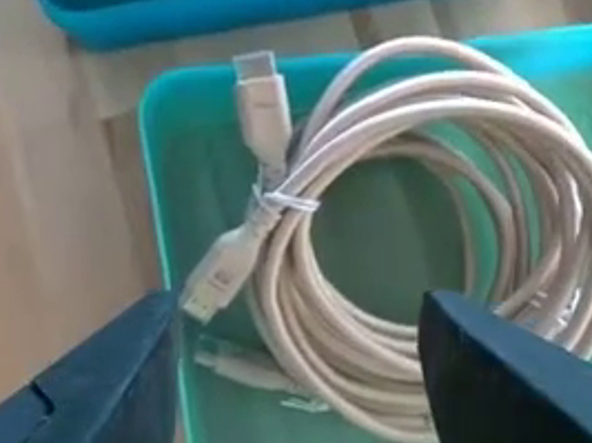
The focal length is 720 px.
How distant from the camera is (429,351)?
10.5 centimetres

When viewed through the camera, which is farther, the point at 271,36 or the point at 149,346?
the point at 271,36

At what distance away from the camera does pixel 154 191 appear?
27.3 cm

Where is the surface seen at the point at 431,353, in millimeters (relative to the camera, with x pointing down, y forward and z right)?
(18, 104, 19)

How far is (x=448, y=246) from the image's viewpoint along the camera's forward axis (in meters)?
0.363

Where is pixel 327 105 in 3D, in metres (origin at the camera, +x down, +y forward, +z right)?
(-0.047, 0.289, 0.012)

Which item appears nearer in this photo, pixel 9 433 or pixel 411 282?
pixel 9 433

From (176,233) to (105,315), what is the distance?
5.0cm

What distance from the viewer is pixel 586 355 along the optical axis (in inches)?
12.01

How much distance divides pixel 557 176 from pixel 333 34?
0.131 metres

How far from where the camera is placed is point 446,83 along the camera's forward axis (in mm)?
285

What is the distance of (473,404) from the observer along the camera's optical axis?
0.090m

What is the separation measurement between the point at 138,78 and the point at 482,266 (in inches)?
7.54

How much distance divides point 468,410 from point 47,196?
279 millimetres

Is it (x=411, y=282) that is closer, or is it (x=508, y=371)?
(x=508, y=371)

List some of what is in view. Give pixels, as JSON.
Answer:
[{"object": "coiled white cable", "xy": [451, 242]}]

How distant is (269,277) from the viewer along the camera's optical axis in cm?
28.3

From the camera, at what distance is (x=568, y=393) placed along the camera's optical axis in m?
0.075
